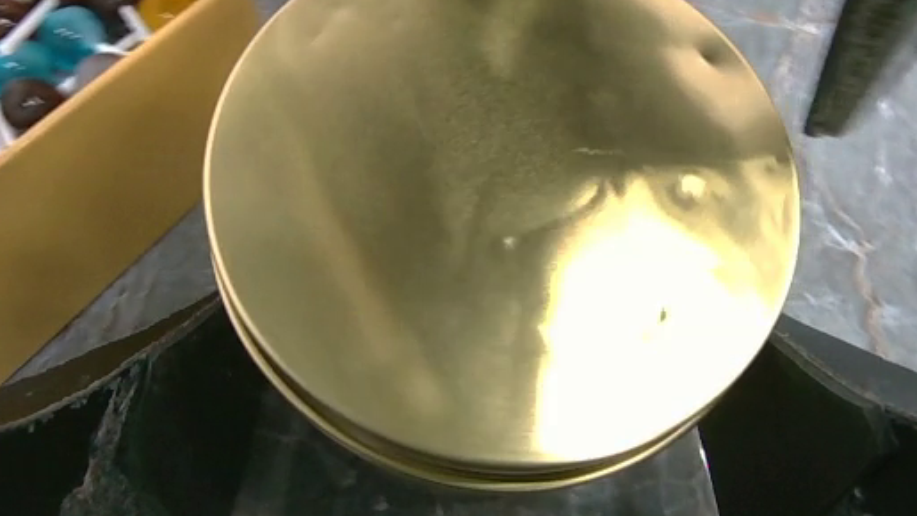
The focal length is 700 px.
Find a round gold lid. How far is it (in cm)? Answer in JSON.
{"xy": [504, 193], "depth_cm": 9.1}
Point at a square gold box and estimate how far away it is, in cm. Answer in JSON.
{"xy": [47, 225], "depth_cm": 12.6}
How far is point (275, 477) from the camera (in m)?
0.138
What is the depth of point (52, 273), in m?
0.135
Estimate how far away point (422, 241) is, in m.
0.088
